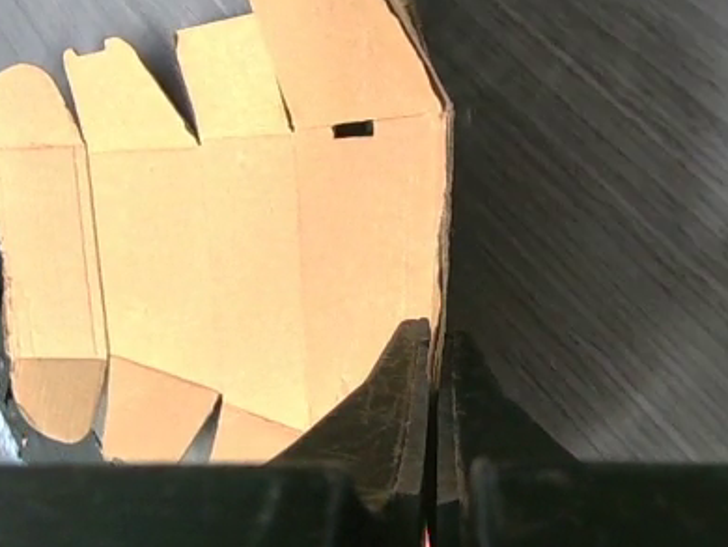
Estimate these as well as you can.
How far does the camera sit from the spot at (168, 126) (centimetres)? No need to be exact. 30 centimetres
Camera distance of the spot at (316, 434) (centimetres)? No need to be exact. 9 centimetres
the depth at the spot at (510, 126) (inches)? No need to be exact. 7 inches
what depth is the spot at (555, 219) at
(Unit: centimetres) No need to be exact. 18 centimetres
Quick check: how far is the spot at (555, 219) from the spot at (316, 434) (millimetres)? 111 millimetres
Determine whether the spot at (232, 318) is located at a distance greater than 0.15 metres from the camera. yes
